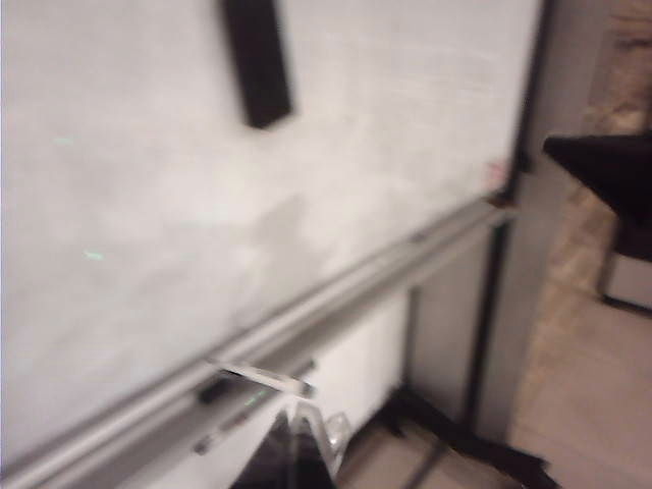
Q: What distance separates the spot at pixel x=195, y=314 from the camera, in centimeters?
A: 49.3
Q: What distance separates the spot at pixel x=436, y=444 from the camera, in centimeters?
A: 165.9
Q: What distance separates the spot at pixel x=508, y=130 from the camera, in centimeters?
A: 105.2
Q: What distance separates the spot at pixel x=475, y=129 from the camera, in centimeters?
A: 90.1
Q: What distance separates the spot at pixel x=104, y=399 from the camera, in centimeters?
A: 44.0
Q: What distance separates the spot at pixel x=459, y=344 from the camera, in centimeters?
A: 147.8
